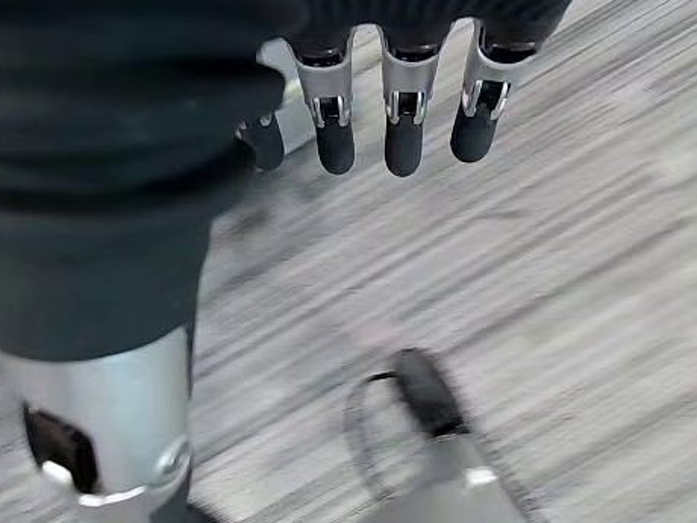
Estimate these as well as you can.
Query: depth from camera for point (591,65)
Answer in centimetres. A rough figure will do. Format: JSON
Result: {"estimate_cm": 59}
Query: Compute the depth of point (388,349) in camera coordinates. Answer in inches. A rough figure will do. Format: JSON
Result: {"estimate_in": 23}
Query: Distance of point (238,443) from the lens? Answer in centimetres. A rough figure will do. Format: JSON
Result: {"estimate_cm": 58}
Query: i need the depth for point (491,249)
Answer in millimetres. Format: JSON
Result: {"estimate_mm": 578}
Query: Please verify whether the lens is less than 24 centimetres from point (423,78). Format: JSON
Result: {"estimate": true}
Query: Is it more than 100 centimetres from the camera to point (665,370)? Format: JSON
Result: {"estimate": false}
